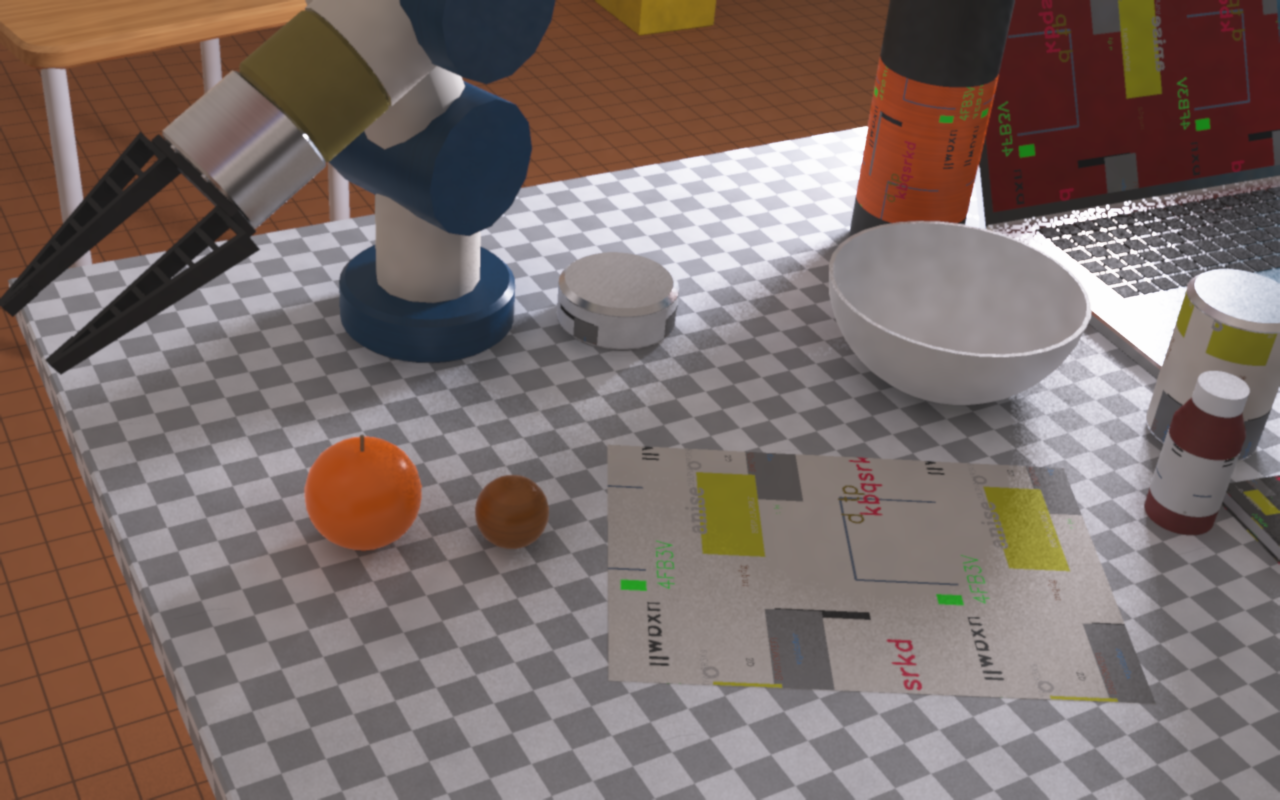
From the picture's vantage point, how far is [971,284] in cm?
115.4

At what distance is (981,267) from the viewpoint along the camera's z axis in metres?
1.151

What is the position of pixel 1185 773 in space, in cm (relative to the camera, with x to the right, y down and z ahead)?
(28.2, 19.3, 82.0)

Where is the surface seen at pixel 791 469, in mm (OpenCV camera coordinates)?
(96, 44, 1007)

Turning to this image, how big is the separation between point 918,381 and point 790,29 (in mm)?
2429

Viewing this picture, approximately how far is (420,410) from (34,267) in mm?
257

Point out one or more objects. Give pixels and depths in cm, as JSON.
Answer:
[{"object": "bowl", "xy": [955, 309], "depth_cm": 115.5}]

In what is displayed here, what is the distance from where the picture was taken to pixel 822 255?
4.067ft

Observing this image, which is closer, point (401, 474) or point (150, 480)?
point (401, 474)

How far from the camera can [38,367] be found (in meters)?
1.072

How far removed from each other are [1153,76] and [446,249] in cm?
64.8

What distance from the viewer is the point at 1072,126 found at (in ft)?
4.273

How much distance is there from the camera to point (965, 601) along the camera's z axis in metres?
0.916

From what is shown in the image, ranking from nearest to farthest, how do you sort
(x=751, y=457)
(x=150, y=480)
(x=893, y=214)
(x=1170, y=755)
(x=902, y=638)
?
1. (x=1170, y=755)
2. (x=902, y=638)
3. (x=150, y=480)
4. (x=751, y=457)
5. (x=893, y=214)

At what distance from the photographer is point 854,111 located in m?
3.018

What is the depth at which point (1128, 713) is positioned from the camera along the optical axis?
0.852 meters

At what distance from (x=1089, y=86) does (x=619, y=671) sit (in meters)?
0.719

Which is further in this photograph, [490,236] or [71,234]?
[490,236]
